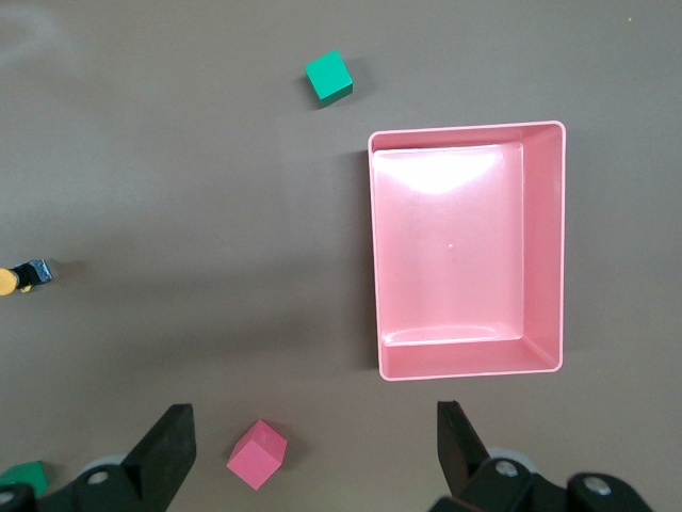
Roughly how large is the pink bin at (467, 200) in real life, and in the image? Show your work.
Physical size ≈ 32.6 cm
Endpoints: (466, 127), (478, 374)
Apparent size = sqrt((478 - 466)^2 + (374 - 127)^2) = 247 px
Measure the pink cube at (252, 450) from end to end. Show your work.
Physical size ≈ 7.3 cm
Endpoints: (239, 439), (276, 469)
Apparent size = sqrt((276 - 239)^2 + (469 - 439)^2) = 48 px
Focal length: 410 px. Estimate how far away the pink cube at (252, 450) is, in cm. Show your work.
Depth = focal length * physical size / apparent size = 410 * 7.3 / 48 = 62.4 cm
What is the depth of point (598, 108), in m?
0.587
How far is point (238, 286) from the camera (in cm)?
63.7
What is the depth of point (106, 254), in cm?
63.4
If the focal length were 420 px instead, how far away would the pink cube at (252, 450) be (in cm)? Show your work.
Depth = focal length * physical size / apparent size = 420 * 7.3 / 48 = 63.9 cm
